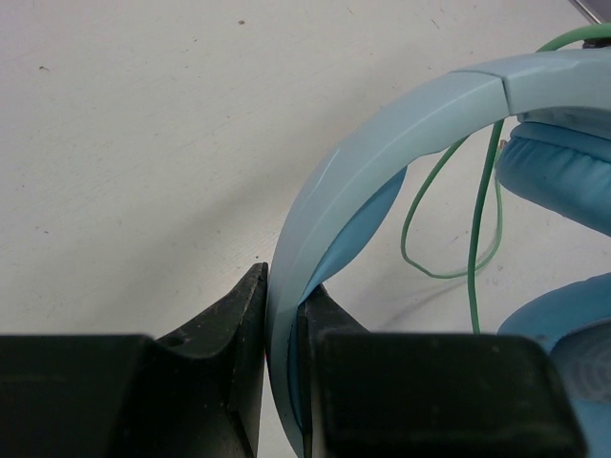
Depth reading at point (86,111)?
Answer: about 0.359 metres
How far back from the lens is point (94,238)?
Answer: about 0.331 metres
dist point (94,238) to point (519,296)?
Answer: about 0.407 metres
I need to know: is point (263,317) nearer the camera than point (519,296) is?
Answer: yes
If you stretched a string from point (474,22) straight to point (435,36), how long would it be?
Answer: about 0.059 metres
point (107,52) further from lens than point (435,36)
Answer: no
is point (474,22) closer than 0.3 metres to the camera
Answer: no
